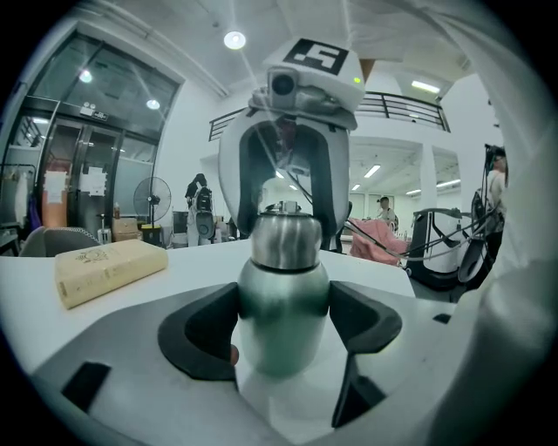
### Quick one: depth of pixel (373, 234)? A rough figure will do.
1.8 meters

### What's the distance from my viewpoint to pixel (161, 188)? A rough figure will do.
2.1 meters

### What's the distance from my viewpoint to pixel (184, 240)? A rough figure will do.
2.1 meters

